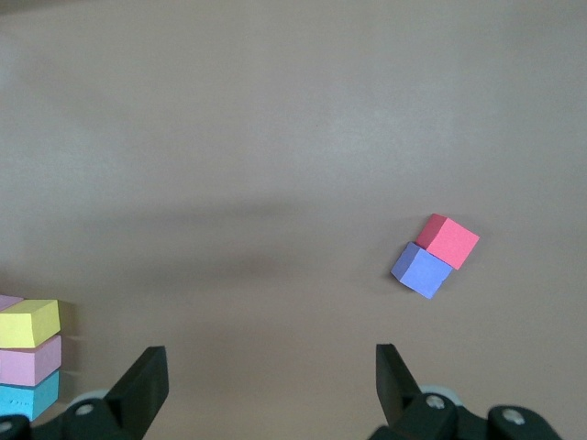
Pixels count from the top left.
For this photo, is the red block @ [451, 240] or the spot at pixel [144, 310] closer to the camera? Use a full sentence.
Of the red block @ [451, 240] and the spot at pixel [144, 310], nearest the camera position is the red block @ [451, 240].
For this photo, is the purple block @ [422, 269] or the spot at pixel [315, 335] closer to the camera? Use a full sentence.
Of the purple block @ [422, 269] and the spot at pixel [315, 335], nearest the camera position is the purple block @ [422, 269].
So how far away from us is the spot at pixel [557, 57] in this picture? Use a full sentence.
The camera's distance to the spot at pixel [557, 57] comes out to 543 millimeters.
